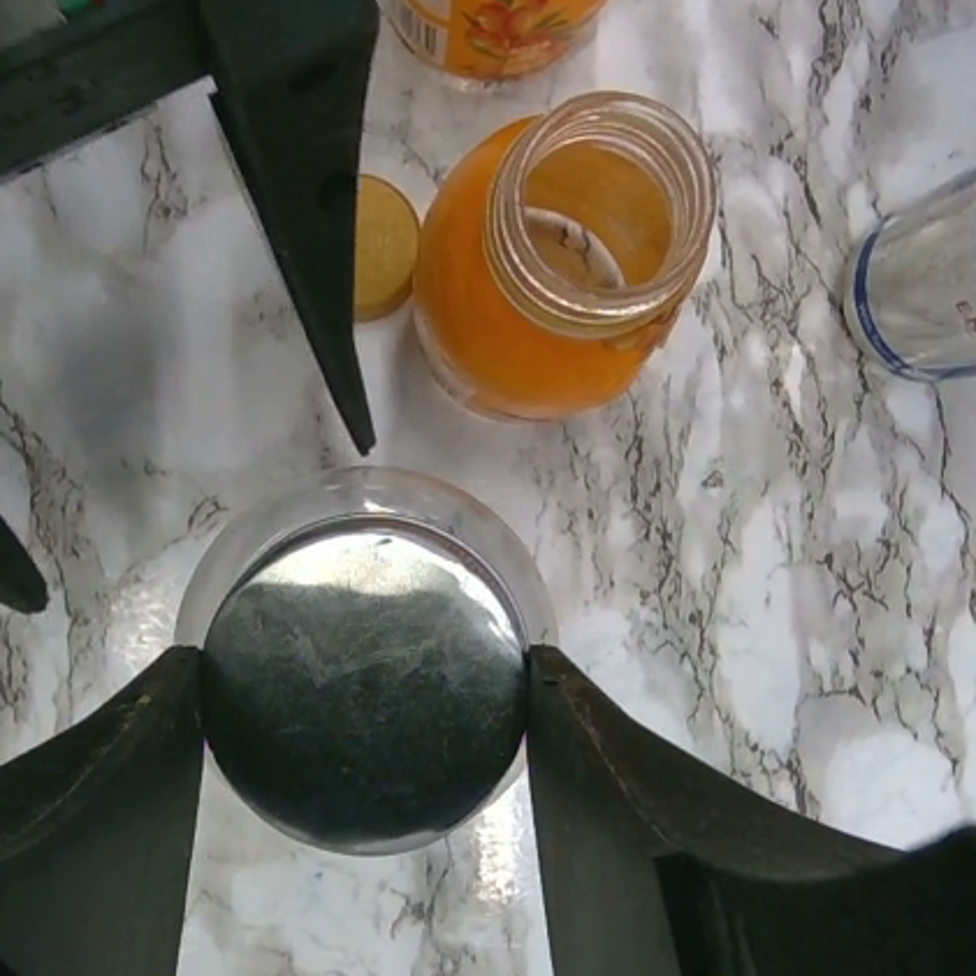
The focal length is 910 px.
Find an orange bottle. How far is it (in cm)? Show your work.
Pixel: (474, 33)
Opposite edges: (402, 34), (587, 34)
Size in pixels = 587 - 402 = 185 px
True size: about 5.0 cm
Distance from the camera = focal length * true size / size in pixels = 910 * 5.0 / 185 = 24.6 cm
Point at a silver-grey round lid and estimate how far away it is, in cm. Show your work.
Pixel: (365, 659)
Opposite edges: (363, 518), (363, 851)
Size in pixels = 851 - 518 = 333 px
True size: about 5.2 cm
Distance from the camera = focal length * true size / size in pixels = 910 * 5.2 / 333 = 14.2 cm
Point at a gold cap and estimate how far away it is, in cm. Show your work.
Pixel: (385, 253)
Opposite edges: (387, 181), (387, 314)
Size in pixels = 314 - 181 = 133 px
True size: about 3.6 cm
Distance from the camera = focal length * true size / size in pixels = 910 * 3.6 / 133 = 24.6 cm
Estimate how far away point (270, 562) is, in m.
0.142
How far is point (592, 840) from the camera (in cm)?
9.5
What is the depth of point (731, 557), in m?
0.274
